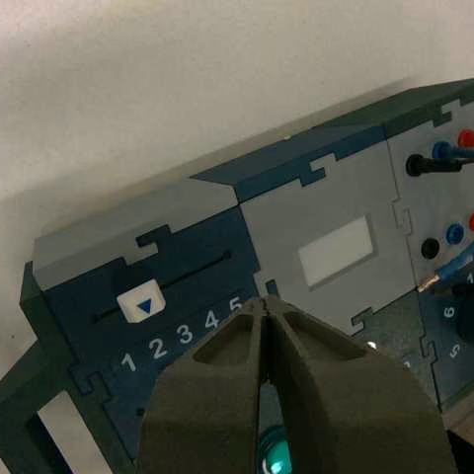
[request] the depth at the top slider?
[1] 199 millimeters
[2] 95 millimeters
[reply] 1
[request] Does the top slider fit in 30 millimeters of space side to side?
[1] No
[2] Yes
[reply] 2
